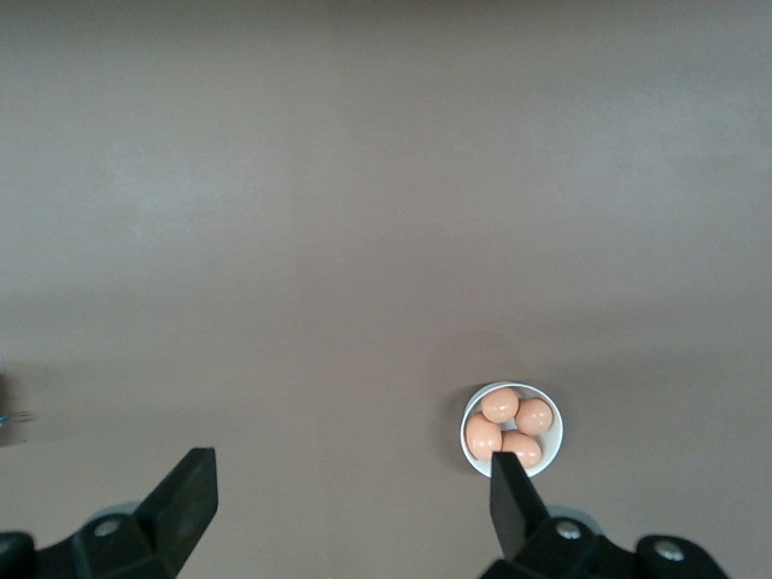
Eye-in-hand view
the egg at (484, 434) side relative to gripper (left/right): right
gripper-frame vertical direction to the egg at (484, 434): down
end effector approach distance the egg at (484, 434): 14.2 inches
